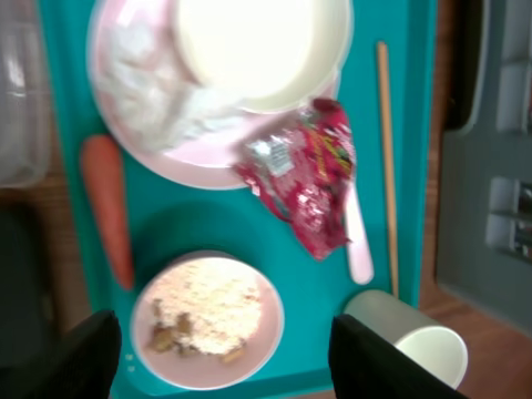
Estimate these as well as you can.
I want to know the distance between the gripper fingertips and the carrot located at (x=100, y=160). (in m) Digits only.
0.206

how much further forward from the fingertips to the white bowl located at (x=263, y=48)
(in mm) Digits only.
238

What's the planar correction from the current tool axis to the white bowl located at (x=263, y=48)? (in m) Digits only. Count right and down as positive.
(0.029, -0.056)

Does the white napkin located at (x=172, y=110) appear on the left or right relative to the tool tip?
left

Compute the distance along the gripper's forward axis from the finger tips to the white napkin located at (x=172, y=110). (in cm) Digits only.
17.1

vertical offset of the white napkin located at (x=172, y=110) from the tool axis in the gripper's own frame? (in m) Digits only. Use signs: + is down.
-0.021

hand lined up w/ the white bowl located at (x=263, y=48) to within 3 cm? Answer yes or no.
no

